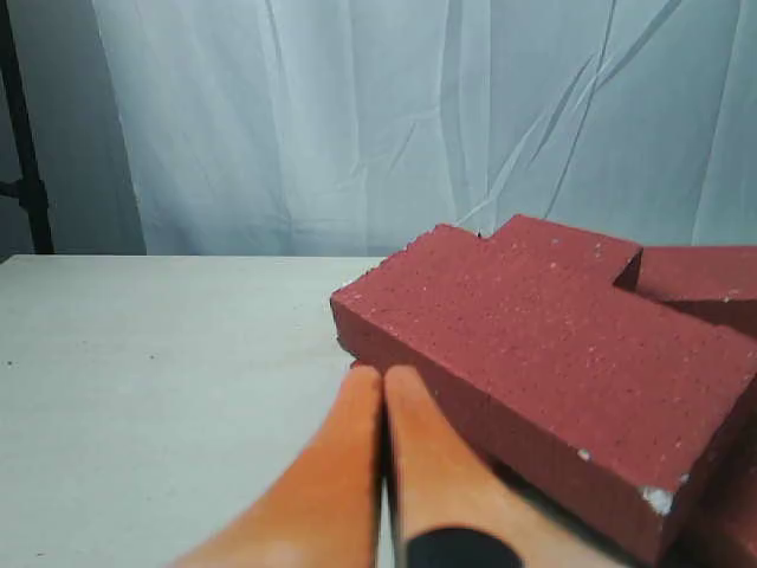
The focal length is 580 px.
Prompt: right of the claw: the brick @ 608,395?
A) Yes
B) No
Response: A

Prompt: What is the projected distance from the fingertips to the brick @ 608,395 along the approach direction?
A) 7.6 cm
B) 15.6 cm
Response: B

